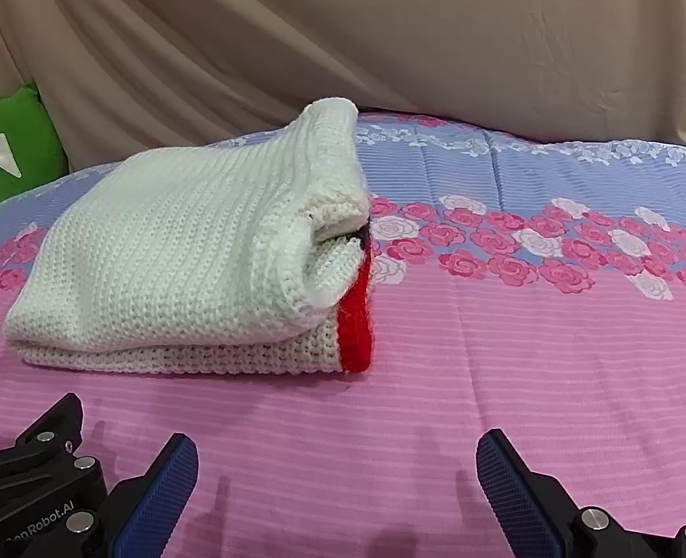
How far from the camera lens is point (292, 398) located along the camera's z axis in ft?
0.556

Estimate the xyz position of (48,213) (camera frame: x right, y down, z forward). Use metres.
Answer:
(-0.354, -0.092, 0.382)

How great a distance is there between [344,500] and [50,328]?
0.581ft

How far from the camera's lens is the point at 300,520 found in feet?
0.403

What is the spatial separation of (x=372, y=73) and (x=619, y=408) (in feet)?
1.508

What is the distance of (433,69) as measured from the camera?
1.454ft

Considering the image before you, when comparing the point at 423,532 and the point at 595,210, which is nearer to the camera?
the point at 423,532

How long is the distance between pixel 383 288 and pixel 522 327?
0.083 m

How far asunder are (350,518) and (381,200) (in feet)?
0.835

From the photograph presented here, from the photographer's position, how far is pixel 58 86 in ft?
1.596

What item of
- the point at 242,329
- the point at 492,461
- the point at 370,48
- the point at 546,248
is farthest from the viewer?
the point at 370,48

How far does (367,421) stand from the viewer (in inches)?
6.22

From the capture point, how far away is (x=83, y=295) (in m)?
0.181

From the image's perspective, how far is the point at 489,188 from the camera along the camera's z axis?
0.341 m

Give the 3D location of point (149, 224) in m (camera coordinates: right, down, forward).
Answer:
(-0.103, -0.032, 0.195)

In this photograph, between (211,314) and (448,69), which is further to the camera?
(448,69)

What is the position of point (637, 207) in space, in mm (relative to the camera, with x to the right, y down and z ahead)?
(288, -80, 307)

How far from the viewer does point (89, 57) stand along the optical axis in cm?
46.6

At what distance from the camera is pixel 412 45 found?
1.387 feet

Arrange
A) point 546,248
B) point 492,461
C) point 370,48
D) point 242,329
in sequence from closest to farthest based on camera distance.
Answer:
point 492,461, point 242,329, point 546,248, point 370,48

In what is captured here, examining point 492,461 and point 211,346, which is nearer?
point 492,461

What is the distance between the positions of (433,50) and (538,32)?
0.451ft

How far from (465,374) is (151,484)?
14.2 cm
